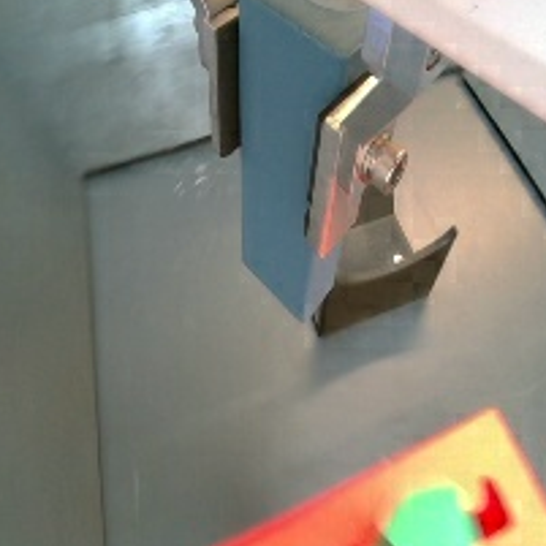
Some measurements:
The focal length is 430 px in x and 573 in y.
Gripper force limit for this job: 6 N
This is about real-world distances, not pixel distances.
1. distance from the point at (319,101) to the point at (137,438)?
309 millimetres
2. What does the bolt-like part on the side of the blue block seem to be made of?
It seems to be made of shiny metal.
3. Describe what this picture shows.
A blue rectangular block is held between metal gripper jaws above a grey surface, near a dark curved piece, with a blurry orange-red object bearing a green shape in the lower right corner.
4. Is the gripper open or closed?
It appears to be closed around the blue block.
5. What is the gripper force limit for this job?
The gripper force limit is 6 N.
